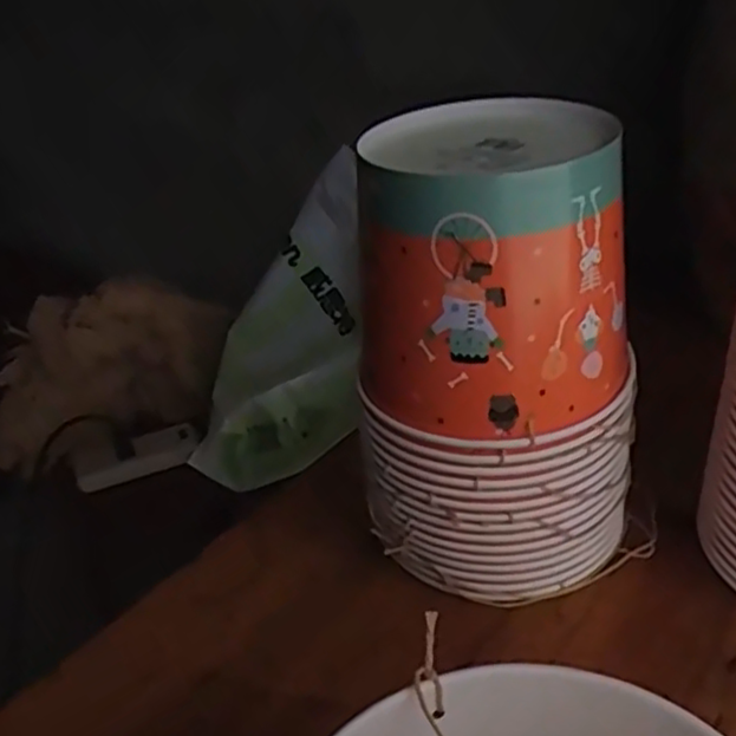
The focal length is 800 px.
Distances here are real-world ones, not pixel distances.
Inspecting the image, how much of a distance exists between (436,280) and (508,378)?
0.060m

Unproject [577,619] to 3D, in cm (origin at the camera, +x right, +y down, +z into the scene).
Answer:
(12.0, 14.5, 45.0)

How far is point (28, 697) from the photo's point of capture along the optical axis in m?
0.442

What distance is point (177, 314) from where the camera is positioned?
38.79 inches

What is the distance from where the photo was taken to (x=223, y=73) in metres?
1.184

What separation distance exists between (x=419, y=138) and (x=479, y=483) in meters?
0.181

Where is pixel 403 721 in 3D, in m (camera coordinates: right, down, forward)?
(0.012, 0.122, 0.268)

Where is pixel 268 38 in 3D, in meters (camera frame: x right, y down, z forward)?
(-0.142, -0.470, 1.182)

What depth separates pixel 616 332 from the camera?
40.8cm

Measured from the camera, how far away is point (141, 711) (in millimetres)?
424

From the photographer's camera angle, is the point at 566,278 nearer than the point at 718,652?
Yes

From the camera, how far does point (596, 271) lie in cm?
38.3

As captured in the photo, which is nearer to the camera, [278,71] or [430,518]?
[430,518]

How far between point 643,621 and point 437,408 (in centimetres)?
17.5

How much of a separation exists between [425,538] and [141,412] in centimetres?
64.6

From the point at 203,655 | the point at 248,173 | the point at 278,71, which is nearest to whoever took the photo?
the point at 203,655

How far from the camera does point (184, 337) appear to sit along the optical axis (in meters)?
0.998

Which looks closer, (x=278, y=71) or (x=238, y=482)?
(x=238, y=482)

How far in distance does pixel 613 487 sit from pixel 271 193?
1174 mm

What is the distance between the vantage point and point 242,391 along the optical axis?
907mm

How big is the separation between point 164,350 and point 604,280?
0.714 metres

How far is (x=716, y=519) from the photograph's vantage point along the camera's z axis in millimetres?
463

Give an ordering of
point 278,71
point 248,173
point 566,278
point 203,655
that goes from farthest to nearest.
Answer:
1. point 248,173
2. point 278,71
3. point 203,655
4. point 566,278
